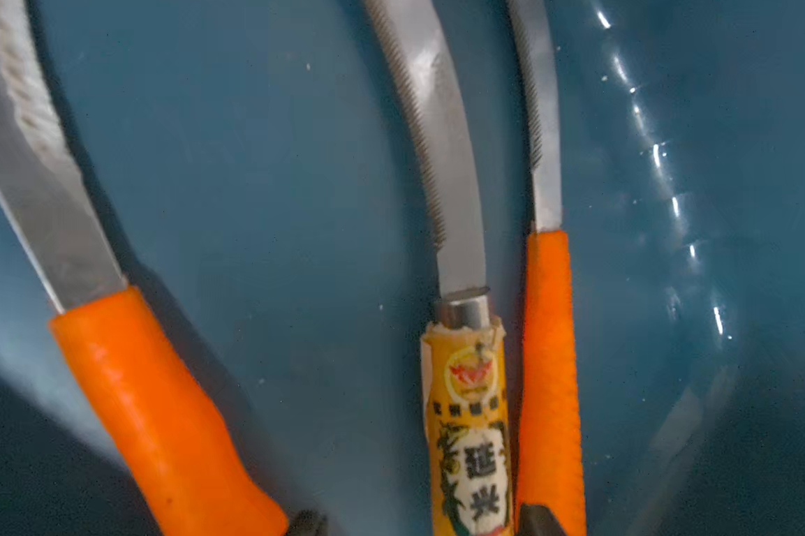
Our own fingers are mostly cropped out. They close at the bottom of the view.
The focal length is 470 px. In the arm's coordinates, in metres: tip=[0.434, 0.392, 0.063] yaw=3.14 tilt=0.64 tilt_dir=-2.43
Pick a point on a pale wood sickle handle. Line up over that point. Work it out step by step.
Pale wood sickle handle: at (468, 490)
Going straight down, the gripper lands at: (361, 460)
Offset right in the image ≈ 0.022 m
Offset up in the image ≈ -0.005 m
Image right, in the arm's axes = (cos(yaw), sin(yaw)) = (cos(3.14), sin(3.14)) = (-1.000, 0.002)
Image up, in the arm's axes = (-sin(yaw), cos(yaw)) = (-0.002, -1.000)
Move = offset right × image right + offset up × image up = 0.022 × (-1.000, 0.002) + (-0.005) × (-0.002, -1.000) = (-0.022, 0.005) m
Goal = tip + move = (0.434, 0.392) + (-0.022, 0.005) = (0.412, 0.397) m
Length of the move = √((-0.022)² + 0.005²) = 0.023 m
Lined up already (within 0.02 m)? 0.023 ≥ 0.02, so no
